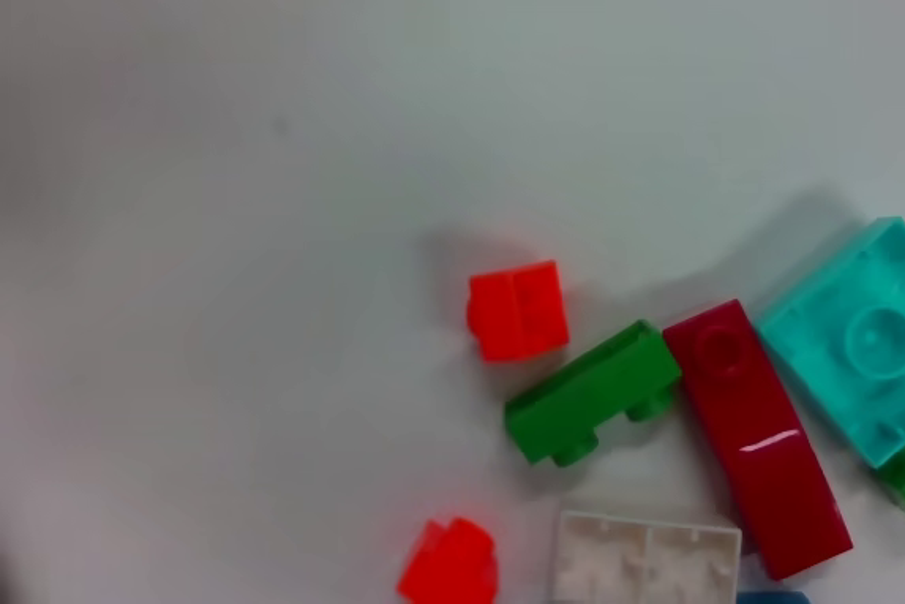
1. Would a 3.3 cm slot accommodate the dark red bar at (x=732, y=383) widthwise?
Yep.
